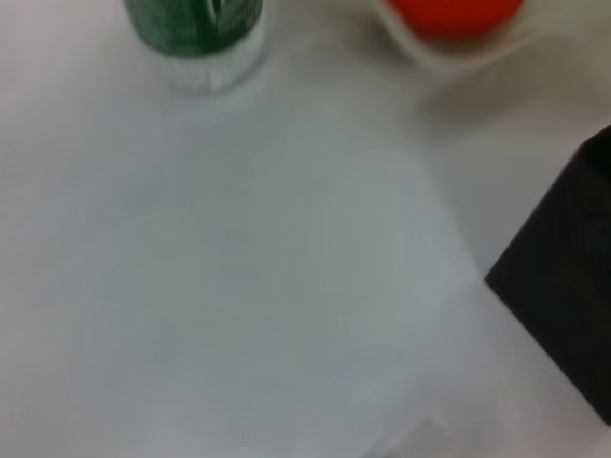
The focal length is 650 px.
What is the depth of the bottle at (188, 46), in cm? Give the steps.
Physical size ≈ 5.2 cm
Opposite edges: (147, 46), (263, 46)
Size in the image = 263 - 147 = 116 px
Distance = focal length × physical size / size in the image = 650 × 5.2 / 116 = 29.1 cm
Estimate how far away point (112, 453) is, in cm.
24.7
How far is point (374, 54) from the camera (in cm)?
30.0
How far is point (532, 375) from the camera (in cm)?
24.6
